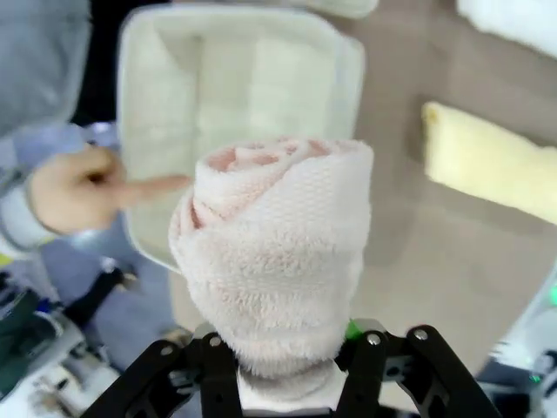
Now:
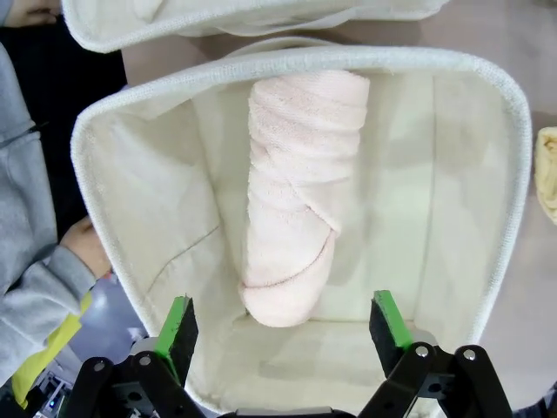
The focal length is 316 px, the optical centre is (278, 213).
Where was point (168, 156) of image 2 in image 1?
[175, 62]
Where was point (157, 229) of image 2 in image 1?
[153, 100]
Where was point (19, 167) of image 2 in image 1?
[74, 55]
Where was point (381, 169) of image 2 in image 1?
[305, 110]
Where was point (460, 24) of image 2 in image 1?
[383, 26]
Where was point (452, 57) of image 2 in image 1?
[296, 16]
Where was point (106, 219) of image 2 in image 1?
[128, 75]
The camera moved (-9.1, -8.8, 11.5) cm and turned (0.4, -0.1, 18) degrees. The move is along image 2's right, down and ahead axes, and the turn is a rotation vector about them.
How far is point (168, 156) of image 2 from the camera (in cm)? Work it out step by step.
In image 1: (175, 62)
Lens distortion: too large to triangulate
Depth ≈ 21.4 cm
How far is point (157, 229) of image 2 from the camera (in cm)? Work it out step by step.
In image 1: (153, 100)
Lens distortion: too large to triangulate
Depth ≈ 21.3 cm
